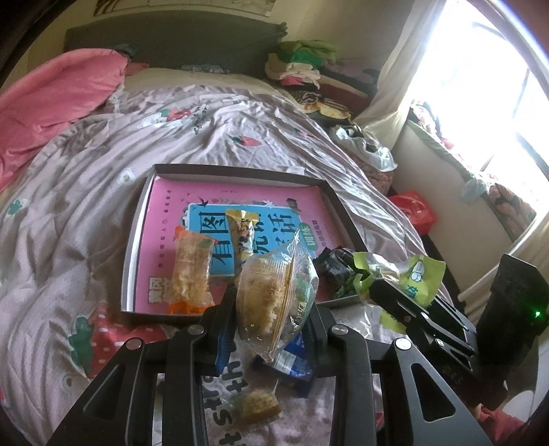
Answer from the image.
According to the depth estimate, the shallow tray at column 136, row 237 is 210 mm from the camera.
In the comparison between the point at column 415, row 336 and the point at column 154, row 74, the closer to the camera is the point at column 415, row 336.
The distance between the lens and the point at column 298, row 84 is 1299 mm.
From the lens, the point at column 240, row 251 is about 213 mm away.
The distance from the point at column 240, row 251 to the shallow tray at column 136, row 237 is 124 mm.
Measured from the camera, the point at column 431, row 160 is 1205 mm away.
